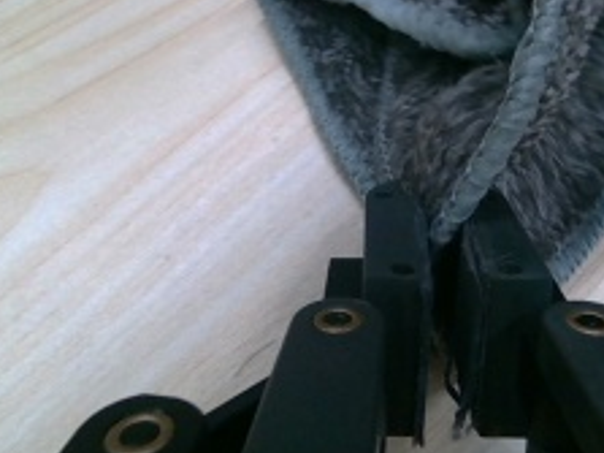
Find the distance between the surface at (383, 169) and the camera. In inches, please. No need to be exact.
roughly 4 inches
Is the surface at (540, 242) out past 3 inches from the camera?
yes
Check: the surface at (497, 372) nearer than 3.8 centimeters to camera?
no
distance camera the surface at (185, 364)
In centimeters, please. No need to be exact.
roughly 11 centimeters
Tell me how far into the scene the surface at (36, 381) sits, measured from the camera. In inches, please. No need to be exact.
roughly 4 inches
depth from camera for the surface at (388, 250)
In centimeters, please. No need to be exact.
roughly 8 centimeters
